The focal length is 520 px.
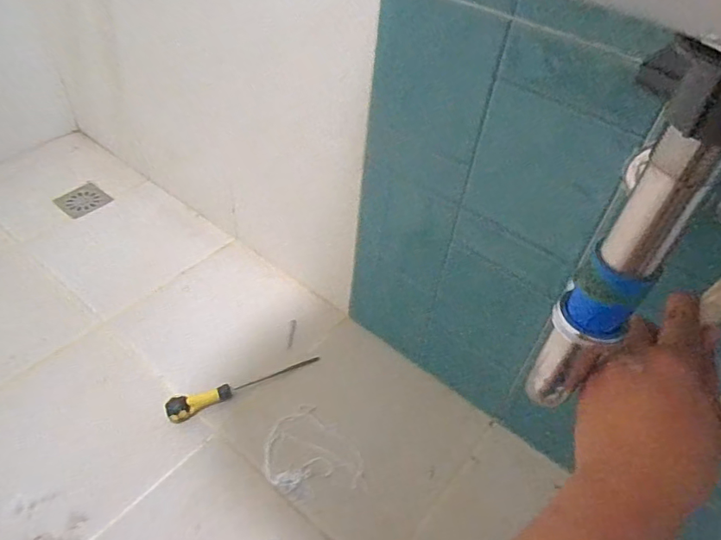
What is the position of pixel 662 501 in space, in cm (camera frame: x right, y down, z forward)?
(16.5, 12.7, 28.7)

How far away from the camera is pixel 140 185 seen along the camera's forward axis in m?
1.241

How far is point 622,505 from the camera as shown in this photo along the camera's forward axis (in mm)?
287

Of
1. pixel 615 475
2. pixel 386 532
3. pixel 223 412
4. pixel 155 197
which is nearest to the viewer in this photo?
pixel 615 475

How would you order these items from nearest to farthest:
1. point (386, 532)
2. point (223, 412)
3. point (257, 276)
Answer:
point (386, 532), point (223, 412), point (257, 276)

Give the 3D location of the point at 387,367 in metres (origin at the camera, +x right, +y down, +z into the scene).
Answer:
(0.044, 0.163, 0.870)

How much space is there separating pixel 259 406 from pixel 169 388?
0.465 ft

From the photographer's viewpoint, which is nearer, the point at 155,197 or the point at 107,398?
the point at 107,398

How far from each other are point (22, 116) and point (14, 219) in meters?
0.315

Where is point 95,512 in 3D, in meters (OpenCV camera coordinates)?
(-0.398, 0.364, 0.768)

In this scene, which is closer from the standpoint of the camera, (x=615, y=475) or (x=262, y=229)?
(x=615, y=475)

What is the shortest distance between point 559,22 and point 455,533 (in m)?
0.725

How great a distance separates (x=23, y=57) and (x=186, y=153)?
1.641 ft

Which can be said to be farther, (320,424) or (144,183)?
(144,183)

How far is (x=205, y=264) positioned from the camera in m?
1.057

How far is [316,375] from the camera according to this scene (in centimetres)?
85.0

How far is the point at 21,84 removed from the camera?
123.9 cm

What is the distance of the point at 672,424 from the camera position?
30.5cm

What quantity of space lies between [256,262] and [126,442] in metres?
0.405

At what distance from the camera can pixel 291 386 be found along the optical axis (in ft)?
2.741

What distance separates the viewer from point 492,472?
77.2 centimetres

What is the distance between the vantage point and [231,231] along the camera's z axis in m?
1.090

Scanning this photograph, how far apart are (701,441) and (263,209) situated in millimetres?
904
